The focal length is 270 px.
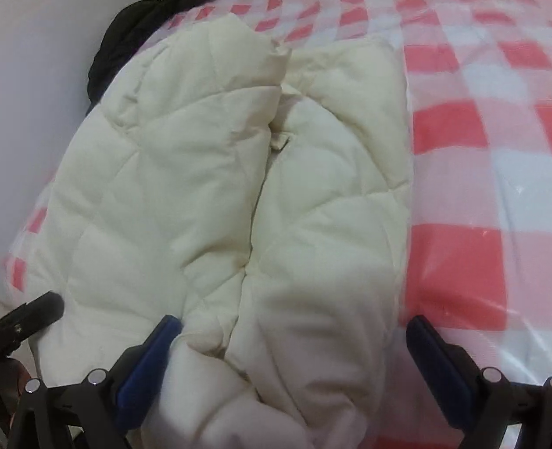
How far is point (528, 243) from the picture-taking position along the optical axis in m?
0.085

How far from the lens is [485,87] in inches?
5.28

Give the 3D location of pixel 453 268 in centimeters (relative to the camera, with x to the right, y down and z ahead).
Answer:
(7.9, 1.8, 10.0)

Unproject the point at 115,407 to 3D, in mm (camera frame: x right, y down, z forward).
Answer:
(-47, 50, 54)

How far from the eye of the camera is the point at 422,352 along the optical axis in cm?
7.8

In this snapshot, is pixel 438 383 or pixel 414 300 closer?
pixel 438 383

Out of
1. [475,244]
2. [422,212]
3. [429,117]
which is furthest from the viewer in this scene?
[429,117]

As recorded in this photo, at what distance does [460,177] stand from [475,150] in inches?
0.94

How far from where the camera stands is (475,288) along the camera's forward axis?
0.091 m

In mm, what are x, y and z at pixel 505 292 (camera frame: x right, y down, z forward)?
(98, 27, 82)

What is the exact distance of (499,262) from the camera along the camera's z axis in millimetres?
90

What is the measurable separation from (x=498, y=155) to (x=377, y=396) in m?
0.141

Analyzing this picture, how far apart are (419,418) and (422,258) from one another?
71 millimetres

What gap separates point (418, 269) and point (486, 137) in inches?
3.80

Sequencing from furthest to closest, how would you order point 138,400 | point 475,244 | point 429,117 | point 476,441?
1. point 429,117
2. point 475,244
3. point 138,400
4. point 476,441

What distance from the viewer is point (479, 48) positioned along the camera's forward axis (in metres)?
0.152

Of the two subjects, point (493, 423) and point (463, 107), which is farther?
point (463, 107)

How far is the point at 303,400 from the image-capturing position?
0.080m

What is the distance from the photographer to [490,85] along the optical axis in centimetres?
13.3

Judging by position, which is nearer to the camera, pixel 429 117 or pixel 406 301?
pixel 406 301

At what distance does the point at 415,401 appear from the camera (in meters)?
0.079

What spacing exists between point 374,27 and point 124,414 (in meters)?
0.382
